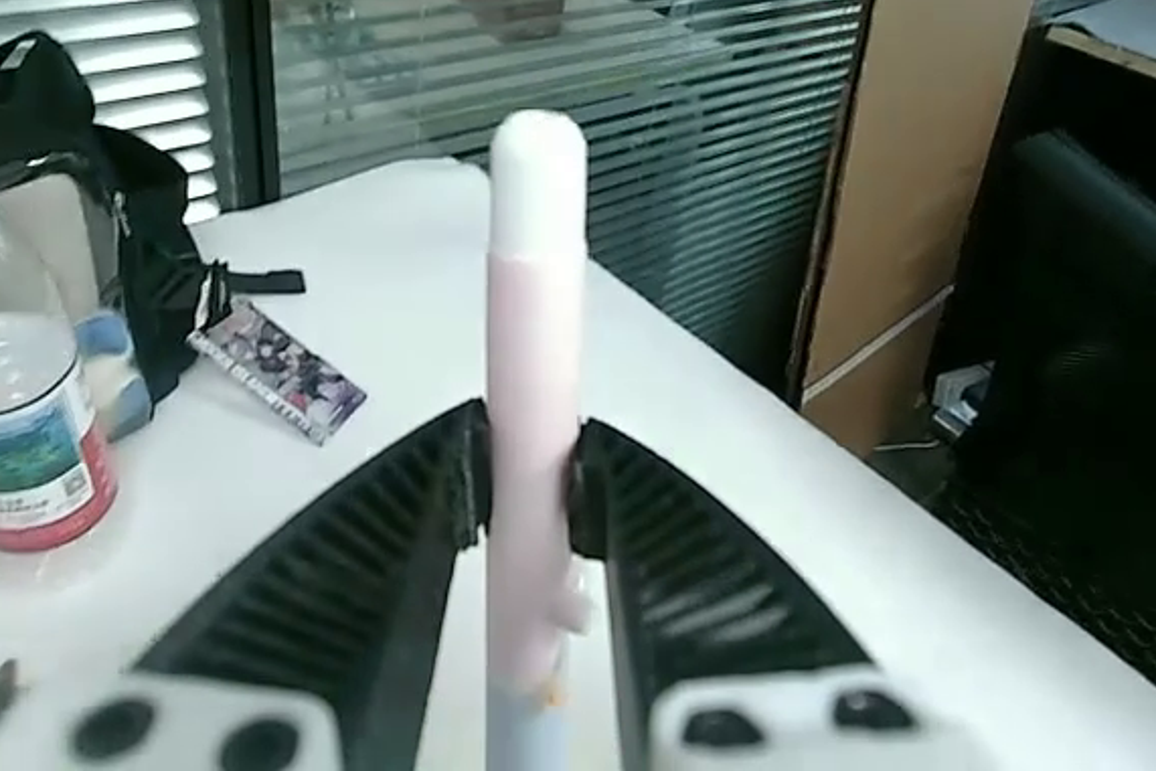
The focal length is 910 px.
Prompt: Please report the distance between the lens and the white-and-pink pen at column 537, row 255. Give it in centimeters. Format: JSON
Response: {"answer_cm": 12.2}

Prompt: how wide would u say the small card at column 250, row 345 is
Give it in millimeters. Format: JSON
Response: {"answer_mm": 38}

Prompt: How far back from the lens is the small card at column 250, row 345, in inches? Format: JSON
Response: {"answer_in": 20.9}

